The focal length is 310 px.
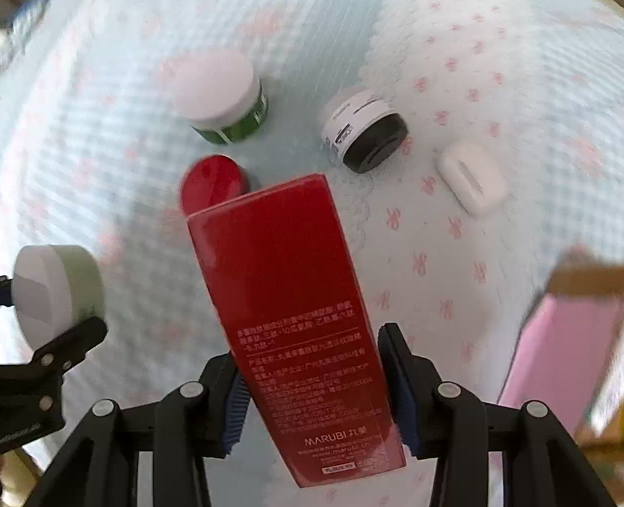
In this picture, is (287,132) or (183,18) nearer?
(287,132)

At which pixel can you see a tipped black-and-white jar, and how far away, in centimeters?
(364, 131), 20.2 centimeters

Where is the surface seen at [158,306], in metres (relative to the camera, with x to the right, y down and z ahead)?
(-0.145, 0.050, 0.263)

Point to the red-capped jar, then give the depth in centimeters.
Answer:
(212,183), 22.9 centimeters

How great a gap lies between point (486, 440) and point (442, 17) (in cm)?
36.9

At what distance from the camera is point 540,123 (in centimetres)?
21.7

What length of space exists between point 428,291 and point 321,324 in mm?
170

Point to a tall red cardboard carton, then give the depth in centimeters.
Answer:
(291,311), 8.8 centimeters

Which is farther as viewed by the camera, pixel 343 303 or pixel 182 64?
pixel 182 64

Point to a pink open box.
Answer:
[608,362]

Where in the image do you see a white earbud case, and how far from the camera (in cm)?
(470, 181), 22.8 cm

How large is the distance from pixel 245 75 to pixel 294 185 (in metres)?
0.19

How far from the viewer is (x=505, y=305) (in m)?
0.22

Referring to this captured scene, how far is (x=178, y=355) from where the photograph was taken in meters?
0.26

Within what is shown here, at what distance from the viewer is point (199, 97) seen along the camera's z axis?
222mm

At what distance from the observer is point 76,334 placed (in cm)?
15.1

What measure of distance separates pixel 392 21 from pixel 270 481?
19.00 inches

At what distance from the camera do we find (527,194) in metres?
0.22

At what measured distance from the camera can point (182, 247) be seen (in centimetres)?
26.3

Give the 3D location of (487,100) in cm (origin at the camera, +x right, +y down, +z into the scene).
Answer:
(16.4, -14.4, 22.8)

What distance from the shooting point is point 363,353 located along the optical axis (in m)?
0.09

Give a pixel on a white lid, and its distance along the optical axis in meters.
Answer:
(224,96), 0.218 meters

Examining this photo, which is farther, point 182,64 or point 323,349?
point 182,64
